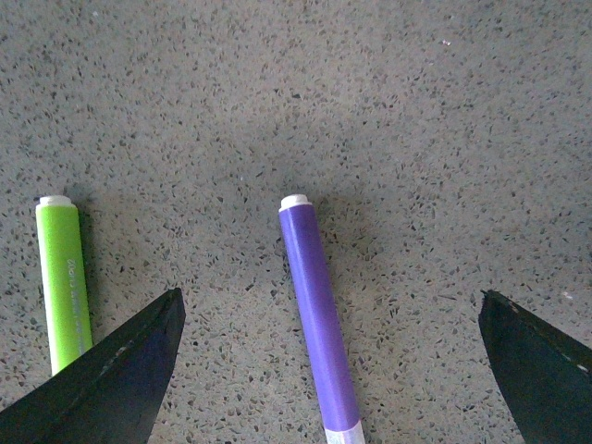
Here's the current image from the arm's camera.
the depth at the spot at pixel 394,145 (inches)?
Depth: 6.8 inches.
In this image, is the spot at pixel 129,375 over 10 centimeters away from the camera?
No.
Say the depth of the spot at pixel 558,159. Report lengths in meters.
About 0.174 meters.
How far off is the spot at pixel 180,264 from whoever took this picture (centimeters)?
Approximately 16.2 centimeters.
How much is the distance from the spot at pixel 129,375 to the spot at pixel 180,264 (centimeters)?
About 9.2 centimeters, straight-line.
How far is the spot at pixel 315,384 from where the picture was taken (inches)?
About 5.9 inches.
